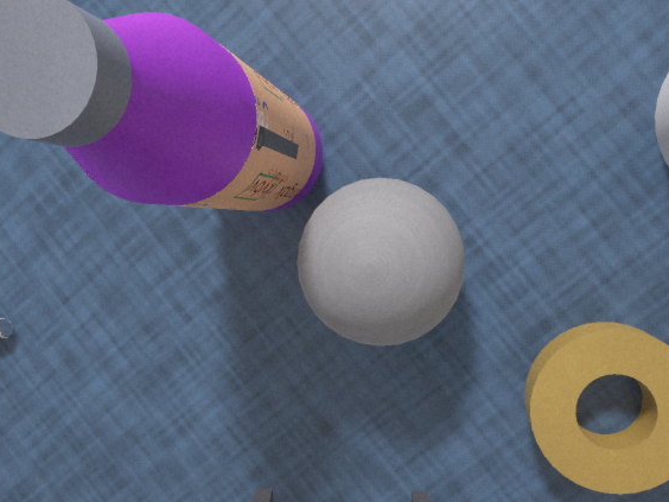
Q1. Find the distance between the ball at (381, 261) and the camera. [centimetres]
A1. 20.3

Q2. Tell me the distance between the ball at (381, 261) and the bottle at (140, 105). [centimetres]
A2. 9.5

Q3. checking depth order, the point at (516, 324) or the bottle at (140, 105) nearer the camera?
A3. bottle at (140, 105)

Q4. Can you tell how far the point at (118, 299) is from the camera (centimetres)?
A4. 29.6

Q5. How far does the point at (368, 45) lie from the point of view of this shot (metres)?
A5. 0.267

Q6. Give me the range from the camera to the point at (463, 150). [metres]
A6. 0.261

